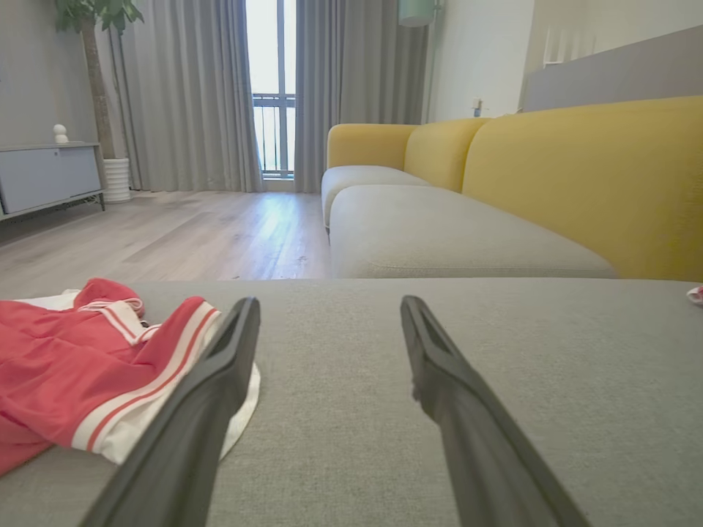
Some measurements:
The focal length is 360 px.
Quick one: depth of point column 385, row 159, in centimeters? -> 287.2 cm
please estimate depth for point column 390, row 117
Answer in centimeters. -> 366.1 cm
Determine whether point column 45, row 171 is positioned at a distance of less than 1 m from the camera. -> no
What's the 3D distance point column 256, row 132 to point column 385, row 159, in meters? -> 1.596 m
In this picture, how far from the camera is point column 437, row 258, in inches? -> 28.7 in
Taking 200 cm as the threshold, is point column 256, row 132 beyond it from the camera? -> yes
